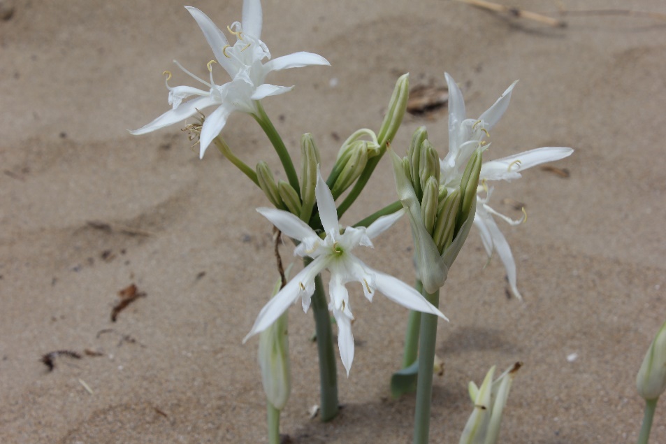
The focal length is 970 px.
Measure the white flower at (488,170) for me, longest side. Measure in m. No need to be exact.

0.11 meters

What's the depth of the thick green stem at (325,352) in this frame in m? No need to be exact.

0.50 meters

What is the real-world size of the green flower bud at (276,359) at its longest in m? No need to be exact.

0.06 meters

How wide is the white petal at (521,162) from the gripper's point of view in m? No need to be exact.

0.01 meters

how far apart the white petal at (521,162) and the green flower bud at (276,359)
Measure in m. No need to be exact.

0.15 meters

